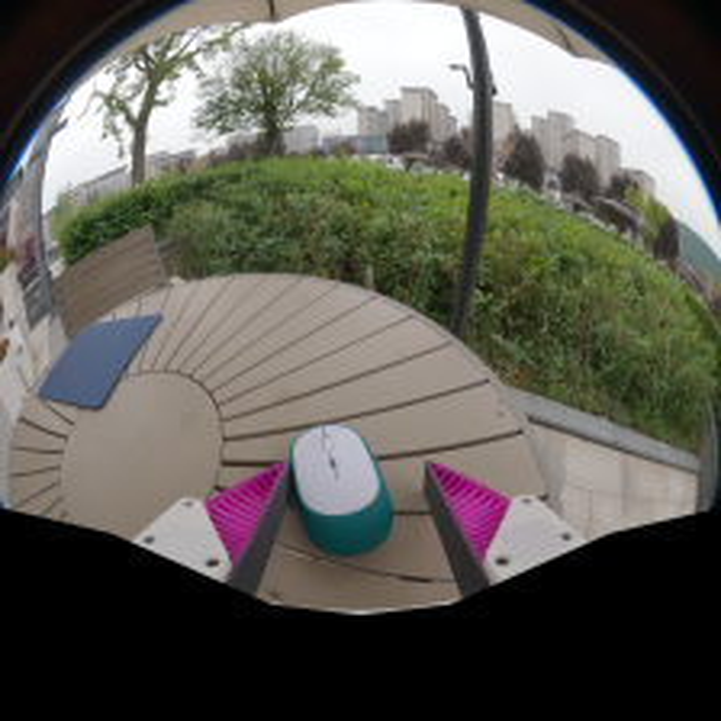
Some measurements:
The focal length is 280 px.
how far behind the spot at <490, 374>, depth-wise, is the spot at <510, 320>, in inches? Reply in plain English.
Answer: With the spot at <490, 374> set to zero depth, the spot at <510, 320> sits at 39.0 in.
how far behind the spot at <342, 587>, depth-wise, is the spot at <197, 320>, in inches? Reply in plain English.
Answer: With the spot at <342, 587> set to zero depth, the spot at <197, 320> sits at 9.1 in.
how far behind the spot at <445, 568>, depth-wise, is the spot at <365, 249>, in inches? Reply in plain English.
Answer: With the spot at <445, 568> set to zero depth, the spot at <365, 249> sits at 54.2 in.
